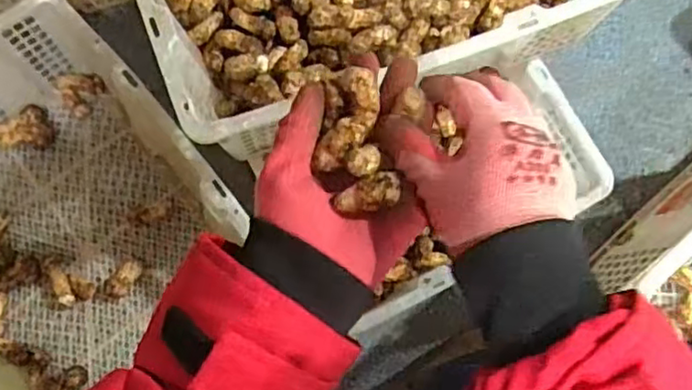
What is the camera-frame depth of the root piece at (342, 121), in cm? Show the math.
Opposite edges: (358, 66), (347, 170)
Actual size across the line of sight ~ 6.0 cm
Size in pixels = sqrt((358 - 347)**2 + (170 - 66)**2) = 105 px
Focal length ~ 660 px
Distance from the camera = focal length * actual size / size in pixels = 660 * 6.0 / 105 = 37.7 cm
